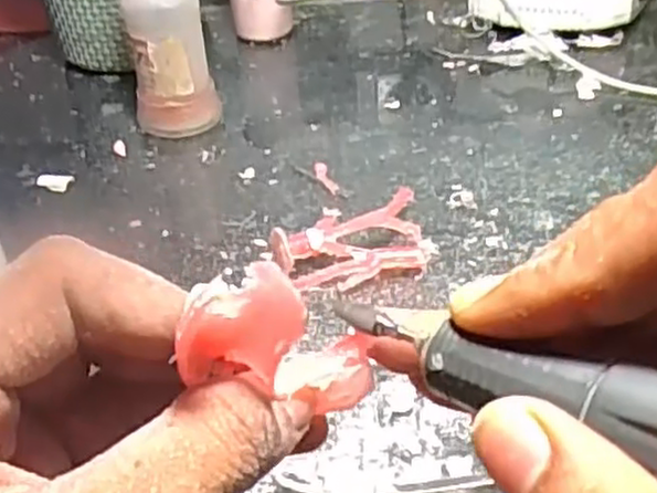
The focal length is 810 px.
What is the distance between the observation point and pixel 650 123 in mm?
410

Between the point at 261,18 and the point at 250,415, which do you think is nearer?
the point at 250,415

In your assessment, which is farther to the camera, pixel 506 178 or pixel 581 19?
pixel 581 19

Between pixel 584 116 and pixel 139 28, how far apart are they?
22.9cm

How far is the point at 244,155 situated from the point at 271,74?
3.56 inches

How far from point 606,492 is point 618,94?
359mm

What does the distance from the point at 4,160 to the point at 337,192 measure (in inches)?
6.66

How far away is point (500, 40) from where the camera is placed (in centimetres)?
48.7

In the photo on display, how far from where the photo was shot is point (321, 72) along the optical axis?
1.556 feet

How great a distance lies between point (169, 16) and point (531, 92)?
7.72 inches

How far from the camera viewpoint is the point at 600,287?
0.13 meters

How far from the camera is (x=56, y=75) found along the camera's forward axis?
0.49 metres

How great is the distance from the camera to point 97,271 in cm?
16.0

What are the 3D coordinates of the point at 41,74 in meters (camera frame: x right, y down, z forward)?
(-0.171, -0.102, 0.486)

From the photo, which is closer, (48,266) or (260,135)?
(48,266)

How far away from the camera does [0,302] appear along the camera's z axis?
152 mm

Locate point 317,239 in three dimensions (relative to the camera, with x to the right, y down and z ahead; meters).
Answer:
(-0.004, -0.003, 0.327)

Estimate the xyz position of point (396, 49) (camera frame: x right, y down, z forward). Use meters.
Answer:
(0.041, -0.119, 0.488)

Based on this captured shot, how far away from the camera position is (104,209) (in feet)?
1.22

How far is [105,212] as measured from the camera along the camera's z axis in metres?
0.37

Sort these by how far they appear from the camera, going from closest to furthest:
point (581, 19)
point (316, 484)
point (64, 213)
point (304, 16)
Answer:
point (316, 484), point (64, 213), point (581, 19), point (304, 16)

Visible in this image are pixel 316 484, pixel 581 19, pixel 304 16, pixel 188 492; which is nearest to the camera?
pixel 188 492

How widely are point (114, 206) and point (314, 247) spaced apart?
0.352 feet
